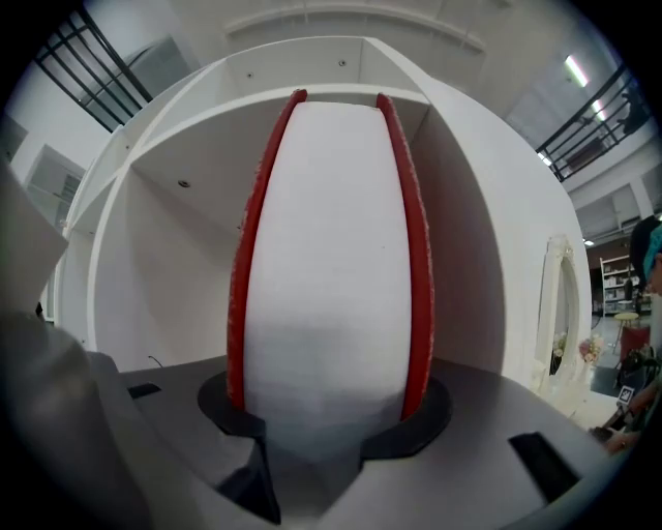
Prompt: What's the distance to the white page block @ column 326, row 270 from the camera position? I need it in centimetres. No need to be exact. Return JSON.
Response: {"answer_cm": 6}

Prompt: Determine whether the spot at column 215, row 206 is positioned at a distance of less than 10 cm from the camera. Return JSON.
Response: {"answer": false}

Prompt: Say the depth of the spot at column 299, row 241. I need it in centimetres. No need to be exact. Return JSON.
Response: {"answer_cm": 7}

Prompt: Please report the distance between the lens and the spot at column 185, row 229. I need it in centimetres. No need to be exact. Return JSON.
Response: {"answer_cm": 19}

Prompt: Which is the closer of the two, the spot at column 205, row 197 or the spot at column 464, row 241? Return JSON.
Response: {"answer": "spot at column 464, row 241"}

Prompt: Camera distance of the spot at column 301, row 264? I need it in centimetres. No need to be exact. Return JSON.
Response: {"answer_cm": 6}

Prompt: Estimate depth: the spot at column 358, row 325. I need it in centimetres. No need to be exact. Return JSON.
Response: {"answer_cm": 6}

